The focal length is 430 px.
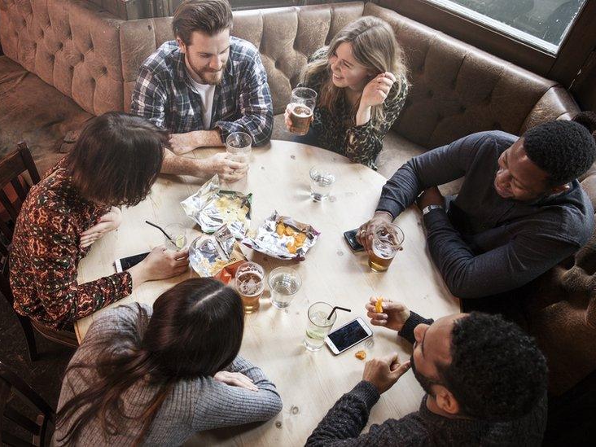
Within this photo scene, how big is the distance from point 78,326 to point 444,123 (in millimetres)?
2499

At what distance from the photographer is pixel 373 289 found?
162 cm

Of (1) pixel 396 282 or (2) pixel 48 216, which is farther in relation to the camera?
(1) pixel 396 282

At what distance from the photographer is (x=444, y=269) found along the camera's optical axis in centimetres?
169

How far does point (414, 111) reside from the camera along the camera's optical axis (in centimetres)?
299

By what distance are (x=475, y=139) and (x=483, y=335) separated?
1.13 m

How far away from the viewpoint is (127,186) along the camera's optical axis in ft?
4.68

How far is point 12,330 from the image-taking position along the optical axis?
7.85ft

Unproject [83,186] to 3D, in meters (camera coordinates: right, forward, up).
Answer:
(-0.71, 1.39, 0.12)

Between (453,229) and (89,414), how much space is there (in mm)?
1504

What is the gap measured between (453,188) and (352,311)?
1.54m

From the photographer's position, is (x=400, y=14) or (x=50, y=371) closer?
(x=50, y=371)

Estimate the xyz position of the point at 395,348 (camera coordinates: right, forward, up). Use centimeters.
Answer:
(33, 147, -43)

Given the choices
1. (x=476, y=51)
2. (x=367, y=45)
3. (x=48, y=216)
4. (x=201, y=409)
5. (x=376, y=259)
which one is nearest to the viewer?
(x=201, y=409)

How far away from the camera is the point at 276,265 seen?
5.43 feet

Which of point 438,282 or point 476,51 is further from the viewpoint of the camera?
point 476,51

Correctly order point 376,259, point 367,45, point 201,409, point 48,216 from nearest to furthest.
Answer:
point 201,409, point 48,216, point 376,259, point 367,45

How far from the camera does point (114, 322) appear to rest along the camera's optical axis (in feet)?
4.06

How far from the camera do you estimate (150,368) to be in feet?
3.51

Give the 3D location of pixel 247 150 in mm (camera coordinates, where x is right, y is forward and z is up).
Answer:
(-243, 2019, 348)

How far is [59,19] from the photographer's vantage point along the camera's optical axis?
262cm

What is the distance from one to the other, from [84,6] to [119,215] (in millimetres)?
1580

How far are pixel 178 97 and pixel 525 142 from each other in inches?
65.0
